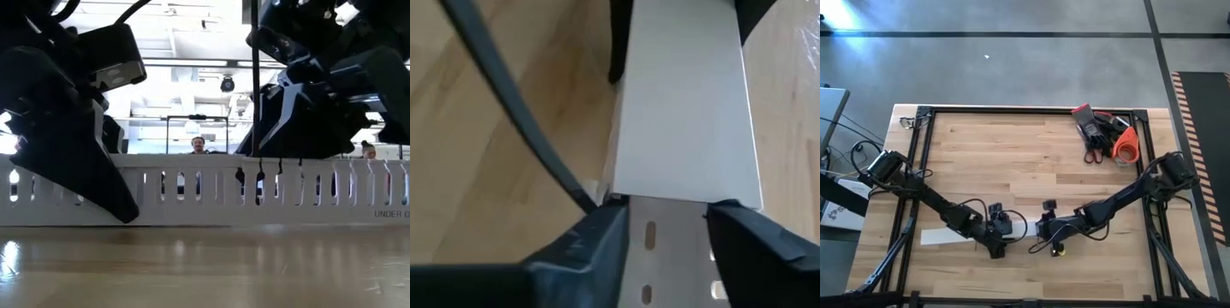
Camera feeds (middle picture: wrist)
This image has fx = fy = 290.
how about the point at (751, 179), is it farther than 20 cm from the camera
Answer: No
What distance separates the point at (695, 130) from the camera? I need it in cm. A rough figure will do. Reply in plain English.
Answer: 12 cm, roughly.
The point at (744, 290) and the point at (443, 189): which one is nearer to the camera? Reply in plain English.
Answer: The point at (744, 290) is closer.
